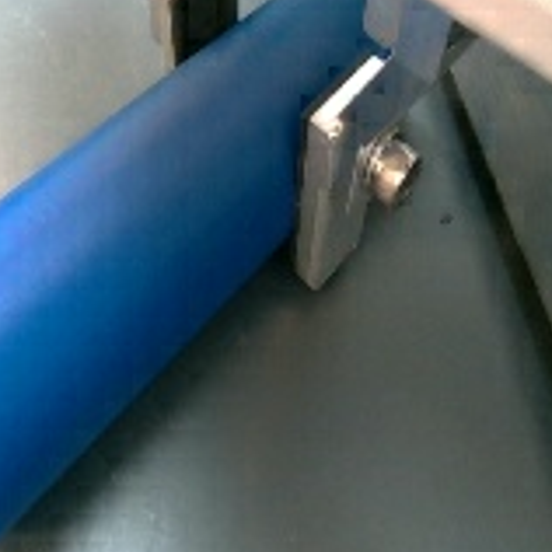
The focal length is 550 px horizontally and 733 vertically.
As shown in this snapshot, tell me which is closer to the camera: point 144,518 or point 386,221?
point 144,518

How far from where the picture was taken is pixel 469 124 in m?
0.18

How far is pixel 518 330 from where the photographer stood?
0.14 meters

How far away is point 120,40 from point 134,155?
3.51 inches

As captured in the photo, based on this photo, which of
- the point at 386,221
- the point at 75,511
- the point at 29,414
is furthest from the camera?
the point at 386,221

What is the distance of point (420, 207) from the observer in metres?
0.16

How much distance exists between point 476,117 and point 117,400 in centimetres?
12.4

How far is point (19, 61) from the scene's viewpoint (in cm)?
16.8

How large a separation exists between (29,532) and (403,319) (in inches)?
3.76

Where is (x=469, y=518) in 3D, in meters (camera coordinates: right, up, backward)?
(0.042, -0.040, -0.121)

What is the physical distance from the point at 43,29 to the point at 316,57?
0.10 m

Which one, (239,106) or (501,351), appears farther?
(501,351)

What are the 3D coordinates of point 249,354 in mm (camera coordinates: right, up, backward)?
(-7, -14, -132)

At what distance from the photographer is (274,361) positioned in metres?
0.13

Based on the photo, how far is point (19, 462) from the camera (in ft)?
0.29

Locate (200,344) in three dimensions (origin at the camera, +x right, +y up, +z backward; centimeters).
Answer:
(-1.8, -1.2, -13.2)

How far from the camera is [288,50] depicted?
0.12 m

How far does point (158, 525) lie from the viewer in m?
0.11

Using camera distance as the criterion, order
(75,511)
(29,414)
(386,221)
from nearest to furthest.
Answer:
(29,414)
(75,511)
(386,221)

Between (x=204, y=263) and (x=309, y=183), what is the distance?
0.086 feet

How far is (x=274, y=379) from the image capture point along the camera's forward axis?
130mm

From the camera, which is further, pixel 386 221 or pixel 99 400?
pixel 386 221

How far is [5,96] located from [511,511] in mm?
161
